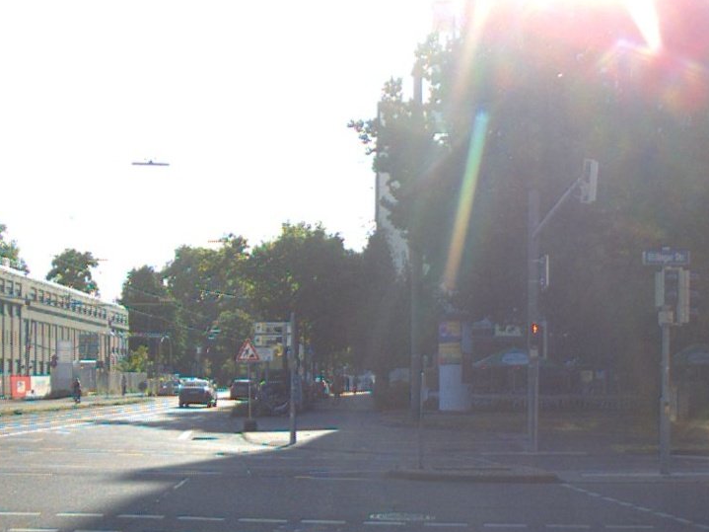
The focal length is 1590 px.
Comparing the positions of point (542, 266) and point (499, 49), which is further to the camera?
point (499, 49)

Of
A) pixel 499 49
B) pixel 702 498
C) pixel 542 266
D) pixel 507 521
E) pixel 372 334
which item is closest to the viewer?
pixel 507 521

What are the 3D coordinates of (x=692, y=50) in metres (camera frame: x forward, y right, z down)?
(44.88, 9.50, -5.74)

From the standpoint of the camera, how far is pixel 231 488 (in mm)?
22700

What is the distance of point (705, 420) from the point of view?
47856 mm

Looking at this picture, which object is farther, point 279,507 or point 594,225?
point 594,225

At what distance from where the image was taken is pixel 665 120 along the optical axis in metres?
46.9

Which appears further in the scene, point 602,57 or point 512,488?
point 602,57

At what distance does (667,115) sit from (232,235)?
35912 millimetres

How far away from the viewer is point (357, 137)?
5285 centimetres

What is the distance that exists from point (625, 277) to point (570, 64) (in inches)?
254

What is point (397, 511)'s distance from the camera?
63.3 feet

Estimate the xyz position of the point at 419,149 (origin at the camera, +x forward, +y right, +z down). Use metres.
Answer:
(48.07, 1.97, -3.33)

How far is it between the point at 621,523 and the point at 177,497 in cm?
599

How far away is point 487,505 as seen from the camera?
1998 centimetres

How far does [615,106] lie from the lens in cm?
4753

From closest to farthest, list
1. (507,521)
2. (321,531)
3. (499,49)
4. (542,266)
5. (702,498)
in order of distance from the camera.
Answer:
(321,531) → (507,521) → (702,498) → (542,266) → (499,49)

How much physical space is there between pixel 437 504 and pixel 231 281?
59838 mm

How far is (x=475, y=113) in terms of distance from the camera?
51.4 metres

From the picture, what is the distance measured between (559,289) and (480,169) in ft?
13.5

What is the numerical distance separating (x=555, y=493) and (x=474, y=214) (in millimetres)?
24684

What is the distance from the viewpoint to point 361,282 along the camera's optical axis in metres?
77.3

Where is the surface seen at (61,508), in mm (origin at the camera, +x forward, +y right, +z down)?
(18896, -3481, 2742)
